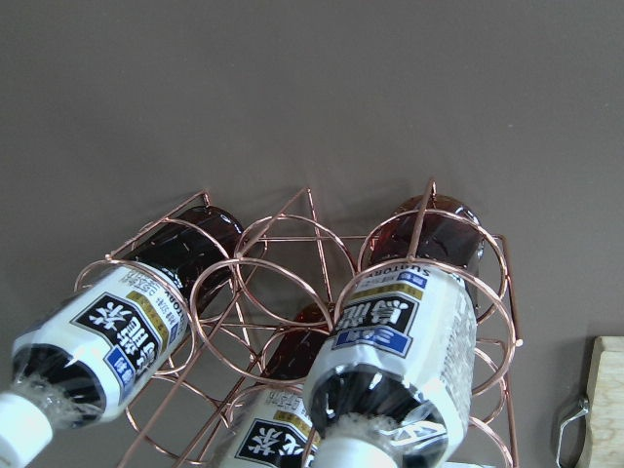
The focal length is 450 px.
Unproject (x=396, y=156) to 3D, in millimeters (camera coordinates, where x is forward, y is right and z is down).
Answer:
(308, 57, -52)

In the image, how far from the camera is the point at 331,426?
15.6 cm

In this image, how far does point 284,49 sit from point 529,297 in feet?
0.823

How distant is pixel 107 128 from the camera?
34.7cm

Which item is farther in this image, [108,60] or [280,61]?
[108,60]

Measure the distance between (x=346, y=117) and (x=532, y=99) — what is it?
0.376 feet

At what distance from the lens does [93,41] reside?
0.315m

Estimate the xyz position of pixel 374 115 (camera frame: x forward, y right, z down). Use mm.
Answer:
(298, 41, -77)

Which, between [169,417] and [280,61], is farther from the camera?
[169,417]

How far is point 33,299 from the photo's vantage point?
463 mm

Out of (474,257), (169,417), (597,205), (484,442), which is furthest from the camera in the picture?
(169,417)

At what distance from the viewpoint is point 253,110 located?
31.5cm

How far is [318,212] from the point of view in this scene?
342 millimetres

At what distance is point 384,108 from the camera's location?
0.295 metres

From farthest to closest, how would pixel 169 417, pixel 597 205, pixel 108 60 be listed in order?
pixel 169 417
pixel 108 60
pixel 597 205

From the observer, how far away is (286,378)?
29.4 centimetres

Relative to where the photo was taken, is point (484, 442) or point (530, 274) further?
point (484, 442)

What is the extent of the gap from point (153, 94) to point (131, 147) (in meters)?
0.050

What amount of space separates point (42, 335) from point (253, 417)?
0.116 metres

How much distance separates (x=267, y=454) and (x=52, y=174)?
0.974 feet

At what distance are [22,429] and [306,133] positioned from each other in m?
0.230

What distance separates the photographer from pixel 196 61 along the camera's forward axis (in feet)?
1.006

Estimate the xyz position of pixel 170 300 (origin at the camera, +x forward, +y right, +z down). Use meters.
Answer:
(0.262, -0.083, 0.040)
